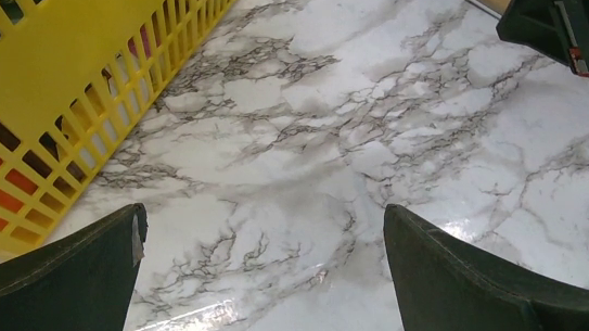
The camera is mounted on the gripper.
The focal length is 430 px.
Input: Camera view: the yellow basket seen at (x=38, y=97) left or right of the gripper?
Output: I'd say left.
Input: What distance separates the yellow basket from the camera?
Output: Somewhere near 24.5 cm.
